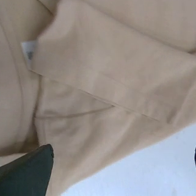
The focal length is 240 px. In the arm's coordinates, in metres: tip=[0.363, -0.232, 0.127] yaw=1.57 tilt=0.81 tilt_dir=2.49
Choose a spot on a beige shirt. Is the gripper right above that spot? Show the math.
Beige shirt: at (131, 63)
Spot straight below the gripper: (60, 113)
Gap right in the image ≈ 0.081 m
Gap up in the image ≈ 0.046 m
Image right, in the arm's axes = (cos(yaw), sin(yaw)) = (cos(1.57), sin(1.57)) = (0.001, 1.000)
Image up, in the arm's axes = (-sin(yaw), cos(yaw)) = (-1.000, 0.001)
Move = gap right × image right + gap up × image up = 0.081 × (0.001, 1.000) + 0.046 × (-1.000, 0.001) = (-0.046, 0.081) m
New position = tip + move = (0.363, -0.232) + (-0.046, 0.081) = (0.317, -0.151) m
Length of the move = √((-0.046)² + 0.081²) = 0.093 m
Lined up (within 0.02 m)? 0.093 ≥ 0.02, so no
